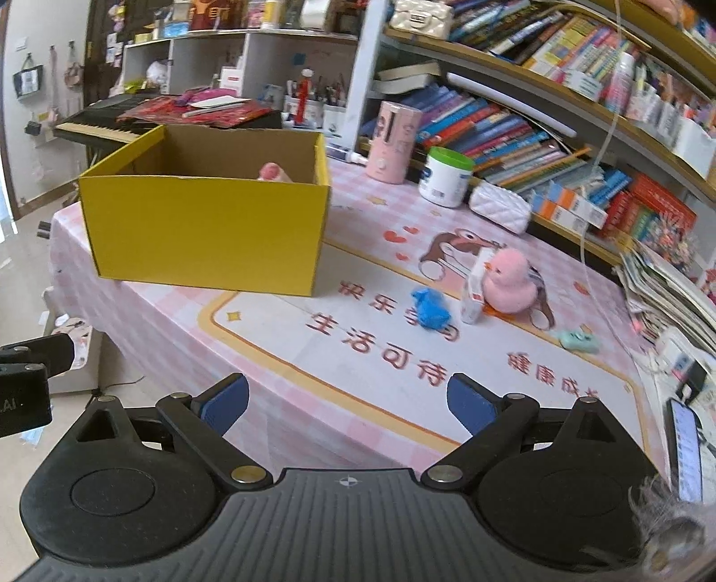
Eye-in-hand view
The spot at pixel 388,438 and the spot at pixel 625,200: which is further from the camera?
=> the spot at pixel 625,200
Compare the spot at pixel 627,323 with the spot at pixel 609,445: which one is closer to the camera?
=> the spot at pixel 609,445
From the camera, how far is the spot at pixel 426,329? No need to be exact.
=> approximately 13 in
